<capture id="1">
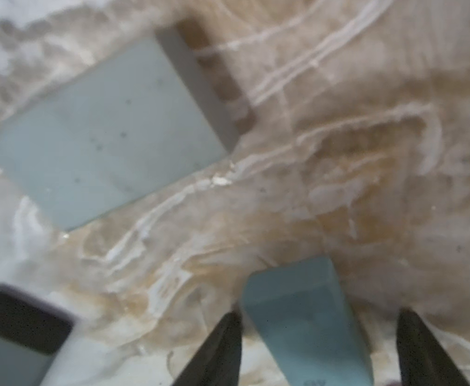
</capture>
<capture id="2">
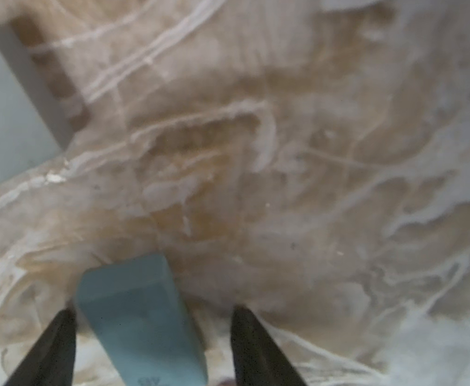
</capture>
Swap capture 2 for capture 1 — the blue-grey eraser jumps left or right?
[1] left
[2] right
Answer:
[2]
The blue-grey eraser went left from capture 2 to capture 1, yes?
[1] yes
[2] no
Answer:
[2]
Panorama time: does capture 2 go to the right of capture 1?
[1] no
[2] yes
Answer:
[2]
